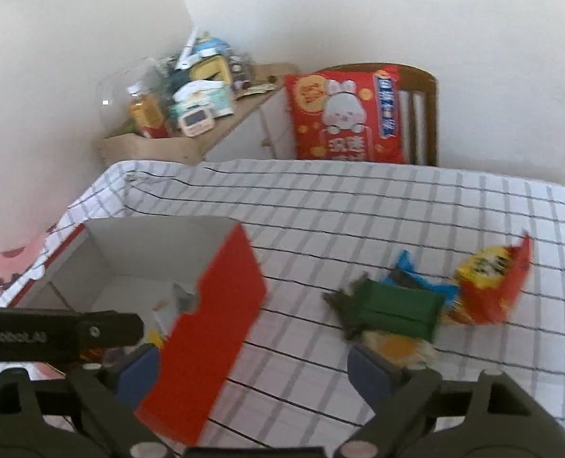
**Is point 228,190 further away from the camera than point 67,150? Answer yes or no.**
No

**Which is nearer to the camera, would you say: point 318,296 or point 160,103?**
Point 318,296

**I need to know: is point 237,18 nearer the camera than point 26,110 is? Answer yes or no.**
No

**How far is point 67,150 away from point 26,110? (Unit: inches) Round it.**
Around 6 inches

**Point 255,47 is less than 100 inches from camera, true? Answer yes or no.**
Yes

